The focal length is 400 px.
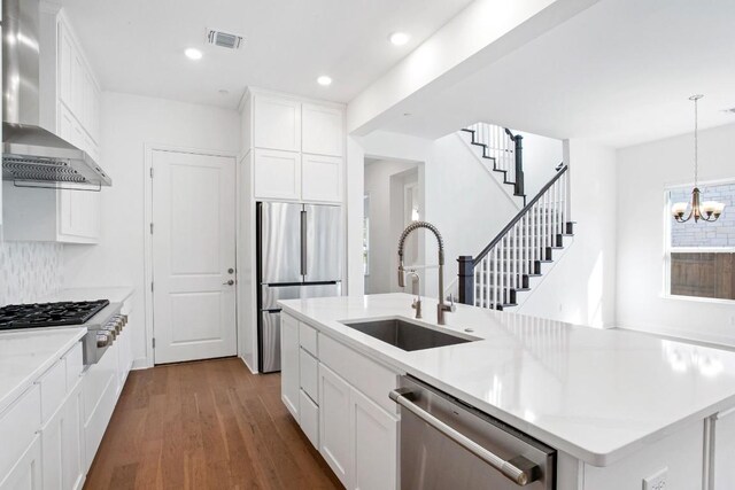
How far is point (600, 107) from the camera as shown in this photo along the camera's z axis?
14.7 ft

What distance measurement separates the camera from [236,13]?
273 cm

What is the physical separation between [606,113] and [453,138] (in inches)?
80.0

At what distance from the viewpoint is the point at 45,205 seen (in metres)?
2.59

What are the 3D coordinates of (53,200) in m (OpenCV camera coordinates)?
(-2.07, -0.29, 2.61)

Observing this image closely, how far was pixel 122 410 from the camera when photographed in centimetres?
306

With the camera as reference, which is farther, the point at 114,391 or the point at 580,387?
the point at 114,391

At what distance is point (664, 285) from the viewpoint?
585 cm

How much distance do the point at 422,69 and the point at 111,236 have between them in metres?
3.37

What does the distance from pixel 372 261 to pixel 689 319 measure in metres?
4.77

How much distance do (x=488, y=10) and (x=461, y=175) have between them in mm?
3746

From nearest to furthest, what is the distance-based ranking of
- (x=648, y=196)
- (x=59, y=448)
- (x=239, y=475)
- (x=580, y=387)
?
(x=580, y=387)
(x=59, y=448)
(x=239, y=475)
(x=648, y=196)

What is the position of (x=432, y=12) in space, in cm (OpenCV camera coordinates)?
(44, -157, 268)

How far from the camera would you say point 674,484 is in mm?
1020

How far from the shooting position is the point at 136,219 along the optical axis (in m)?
4.08

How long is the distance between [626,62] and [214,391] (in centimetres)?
456

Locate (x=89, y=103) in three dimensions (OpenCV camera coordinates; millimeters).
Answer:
(-2406, -1220, 3432)

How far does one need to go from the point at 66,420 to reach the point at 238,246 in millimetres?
2890

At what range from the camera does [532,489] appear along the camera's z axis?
92cm

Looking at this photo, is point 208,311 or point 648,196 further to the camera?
point 648,196

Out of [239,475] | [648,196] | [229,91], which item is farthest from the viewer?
[648,196]

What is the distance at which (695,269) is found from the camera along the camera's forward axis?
18.2 ft
